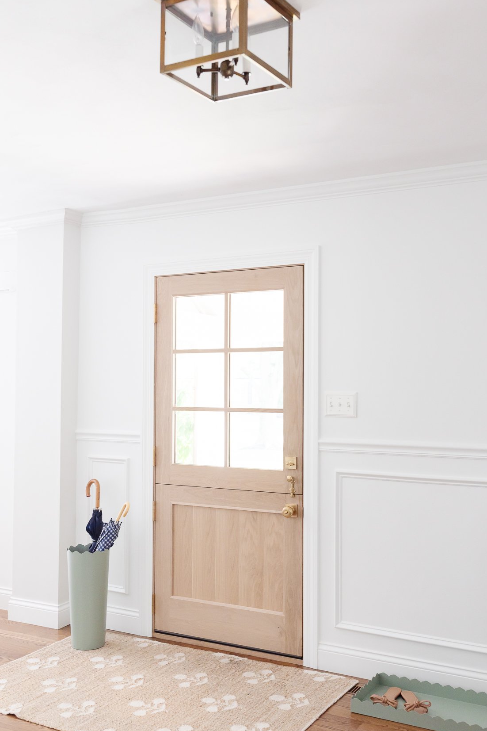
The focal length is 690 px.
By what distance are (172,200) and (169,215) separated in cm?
12

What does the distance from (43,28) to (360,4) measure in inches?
36.5

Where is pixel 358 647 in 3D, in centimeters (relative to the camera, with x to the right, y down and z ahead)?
(56, 138, 338)

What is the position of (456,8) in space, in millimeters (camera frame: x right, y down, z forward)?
(588, -986, 1898)

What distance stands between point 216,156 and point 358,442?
153cm

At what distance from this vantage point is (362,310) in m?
3.44

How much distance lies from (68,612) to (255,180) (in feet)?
9.03

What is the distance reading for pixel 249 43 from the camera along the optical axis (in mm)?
1875

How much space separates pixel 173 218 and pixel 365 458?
1747 mm

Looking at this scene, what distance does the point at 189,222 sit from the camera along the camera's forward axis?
394 cm

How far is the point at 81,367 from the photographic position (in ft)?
14.0

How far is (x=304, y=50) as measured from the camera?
2.15m

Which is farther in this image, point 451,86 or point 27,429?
point 27,429

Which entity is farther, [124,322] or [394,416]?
[124,322]

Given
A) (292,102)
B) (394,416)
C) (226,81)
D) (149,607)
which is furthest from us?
(149,607)

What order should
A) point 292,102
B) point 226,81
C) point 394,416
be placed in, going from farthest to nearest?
1. point 394,416
2. point 292,102
3. point 226,81

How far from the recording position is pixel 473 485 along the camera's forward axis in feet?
10.3

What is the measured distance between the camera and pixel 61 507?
4116 millimetres

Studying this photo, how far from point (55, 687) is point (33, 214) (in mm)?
2656

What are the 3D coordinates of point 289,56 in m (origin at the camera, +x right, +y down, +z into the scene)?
(0.13, -0.88, 1.97)

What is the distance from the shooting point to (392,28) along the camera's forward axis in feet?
6.60

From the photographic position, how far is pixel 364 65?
2.24 meters
